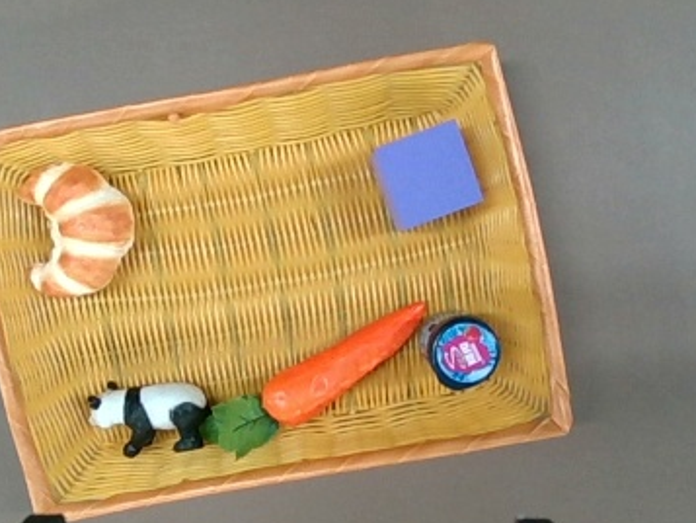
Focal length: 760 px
camera range to point column 178, row 443: 0.562 m
camera range to point column 287, row 10: 0.585 m
camera range to point column 193, row 227: 0.587 m
camera range to point column 650, row 250: 0.593 m
camera range to point column 402, row 59: 0.528 m
camera range to point column 299, row 262: 0.589 m
point column 123, row 389 ↔ point column 193, row 227 distance: 0.135 m
measured distance point column 299, row 262 to point column 650, row 250: 0.274 m
